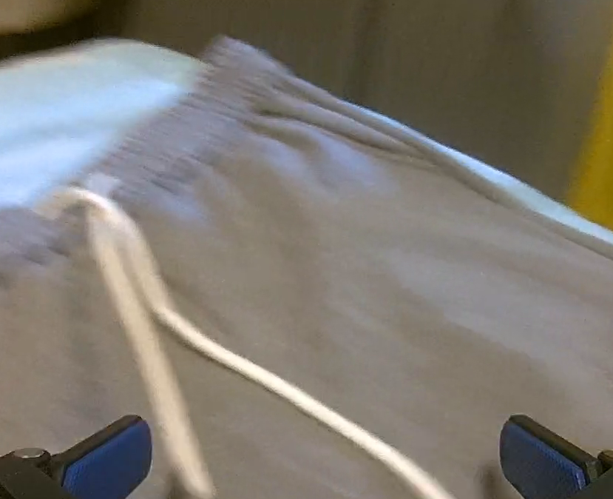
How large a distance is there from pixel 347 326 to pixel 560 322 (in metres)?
0.112

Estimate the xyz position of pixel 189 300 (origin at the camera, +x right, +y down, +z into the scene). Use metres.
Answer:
(-0.050, 0.022, 0.234)

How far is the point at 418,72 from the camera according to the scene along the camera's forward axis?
0.942m

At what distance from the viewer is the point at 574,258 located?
309mm

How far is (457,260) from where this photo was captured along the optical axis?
0.287 metres

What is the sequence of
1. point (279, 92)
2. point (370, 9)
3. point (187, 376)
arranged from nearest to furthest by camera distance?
1. point (187, 376)
2. point (279, 92)
3. point (370, 9)

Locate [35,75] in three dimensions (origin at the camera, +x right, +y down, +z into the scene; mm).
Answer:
(-236, -155, 423)

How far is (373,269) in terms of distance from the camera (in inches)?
10.59

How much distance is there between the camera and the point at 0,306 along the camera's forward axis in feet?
0.651

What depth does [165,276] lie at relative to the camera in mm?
241

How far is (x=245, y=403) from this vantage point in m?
0.197

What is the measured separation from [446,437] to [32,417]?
0.491 ft

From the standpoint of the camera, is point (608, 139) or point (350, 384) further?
point (608, 139)

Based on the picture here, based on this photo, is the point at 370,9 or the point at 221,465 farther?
the point at 370,9

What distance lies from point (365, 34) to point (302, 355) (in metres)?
0.857

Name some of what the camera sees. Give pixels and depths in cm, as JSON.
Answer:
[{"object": "gathered waistband", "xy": [172, 145], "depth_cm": 30.5}, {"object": "white drawstring", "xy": [246, 367], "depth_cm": 20.6}, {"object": "pants", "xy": [394, 315], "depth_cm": 24.4}]

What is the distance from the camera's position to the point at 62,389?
0.582ft

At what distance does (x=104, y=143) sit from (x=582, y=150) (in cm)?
82.1
